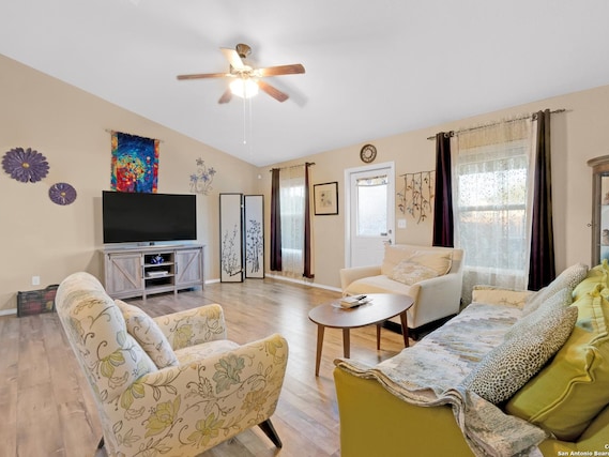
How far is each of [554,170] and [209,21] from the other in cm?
350

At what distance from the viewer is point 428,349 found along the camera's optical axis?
5.74ft

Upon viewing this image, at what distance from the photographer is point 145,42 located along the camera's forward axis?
3267mm

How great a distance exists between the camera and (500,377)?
93cm

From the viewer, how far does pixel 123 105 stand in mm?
4778

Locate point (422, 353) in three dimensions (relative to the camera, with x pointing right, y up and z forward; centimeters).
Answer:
(63, -67, 169)

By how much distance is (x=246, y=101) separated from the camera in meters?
4.10

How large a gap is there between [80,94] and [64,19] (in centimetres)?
155

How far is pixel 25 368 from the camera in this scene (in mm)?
2523

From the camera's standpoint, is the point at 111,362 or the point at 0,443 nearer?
the point at 111,362

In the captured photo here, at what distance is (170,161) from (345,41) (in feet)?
12.3

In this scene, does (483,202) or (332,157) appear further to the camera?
(332,157)

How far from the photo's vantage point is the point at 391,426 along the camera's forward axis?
1.00 m

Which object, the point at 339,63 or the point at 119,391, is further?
the point at 339,63

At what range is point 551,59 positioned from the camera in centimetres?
253

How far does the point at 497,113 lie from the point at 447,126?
515 mm

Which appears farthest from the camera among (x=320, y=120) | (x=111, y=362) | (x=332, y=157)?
(x=332, y=157)

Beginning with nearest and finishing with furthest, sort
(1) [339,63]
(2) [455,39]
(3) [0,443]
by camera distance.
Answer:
(3) [0,443] → (2) [455,39] → (1) [339,63]

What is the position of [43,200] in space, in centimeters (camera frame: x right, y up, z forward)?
(-349, 37, 424)

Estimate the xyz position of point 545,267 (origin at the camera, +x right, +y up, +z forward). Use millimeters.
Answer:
(2326, -373, 3023)

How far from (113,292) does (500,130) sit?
521 centimetres

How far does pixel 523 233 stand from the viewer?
3174 millimetres

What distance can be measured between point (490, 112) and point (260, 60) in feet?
8.26
